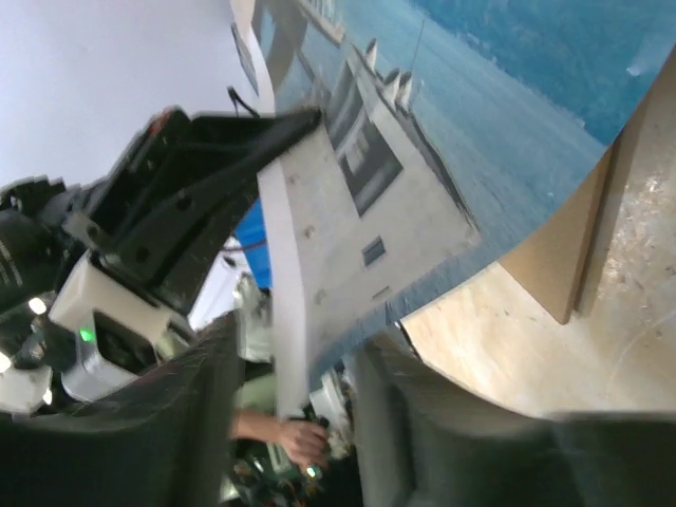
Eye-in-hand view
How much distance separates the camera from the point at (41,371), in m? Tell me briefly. 0.193 metres from the camera.
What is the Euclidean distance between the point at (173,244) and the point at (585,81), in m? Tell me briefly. My estimate is 0.188 metres.
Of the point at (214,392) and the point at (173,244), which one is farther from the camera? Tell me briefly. The point at (173,244) is further away.
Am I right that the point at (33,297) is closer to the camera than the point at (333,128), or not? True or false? false
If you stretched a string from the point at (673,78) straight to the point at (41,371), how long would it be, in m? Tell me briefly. It's about 0.235 metres.
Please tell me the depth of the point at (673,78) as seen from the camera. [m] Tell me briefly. Close to 0.086 metres.
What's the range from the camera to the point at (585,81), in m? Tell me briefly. Roughly 0.099 metres from the viewpoint.
